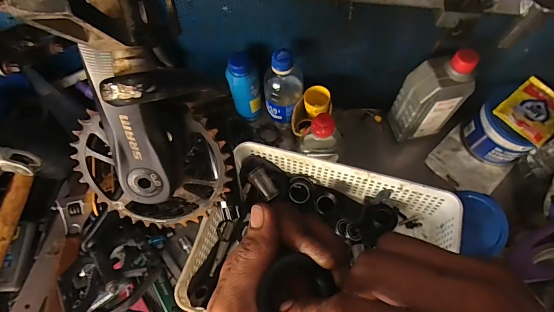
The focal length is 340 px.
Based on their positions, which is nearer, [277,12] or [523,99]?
[277,12]

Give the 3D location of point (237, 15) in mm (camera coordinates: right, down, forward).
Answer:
(-54, -193, 473)

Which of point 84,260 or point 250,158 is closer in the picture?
point 84,260

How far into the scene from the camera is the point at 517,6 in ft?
1.30

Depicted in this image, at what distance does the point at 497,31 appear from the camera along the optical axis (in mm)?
444

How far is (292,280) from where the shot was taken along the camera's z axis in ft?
0.77

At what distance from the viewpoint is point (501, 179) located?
569mm

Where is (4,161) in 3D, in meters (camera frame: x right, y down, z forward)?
(-0.325, 0.006, 0.411)

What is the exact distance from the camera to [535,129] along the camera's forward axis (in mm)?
497

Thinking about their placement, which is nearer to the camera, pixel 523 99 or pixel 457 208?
pixel 457 208

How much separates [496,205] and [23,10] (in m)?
0.61

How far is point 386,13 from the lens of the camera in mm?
451

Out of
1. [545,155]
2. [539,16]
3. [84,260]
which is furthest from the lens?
[545,155]

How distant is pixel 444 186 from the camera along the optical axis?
57.6cm

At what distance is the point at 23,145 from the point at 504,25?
69.3 cm

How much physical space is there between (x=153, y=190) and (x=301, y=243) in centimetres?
15.0

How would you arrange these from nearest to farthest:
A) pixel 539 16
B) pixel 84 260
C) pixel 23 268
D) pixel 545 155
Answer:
pixel 539 16, pixel 84 260, pixel 23 268, pixel 545 155

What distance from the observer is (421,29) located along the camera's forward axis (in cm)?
48.4

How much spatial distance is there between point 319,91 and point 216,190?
0.28m

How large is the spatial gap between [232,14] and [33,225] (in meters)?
0.44

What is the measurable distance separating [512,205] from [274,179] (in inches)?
15.27

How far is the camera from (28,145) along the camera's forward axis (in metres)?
0.53

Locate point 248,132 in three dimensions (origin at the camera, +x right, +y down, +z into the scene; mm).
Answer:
(-49, -41, 609)
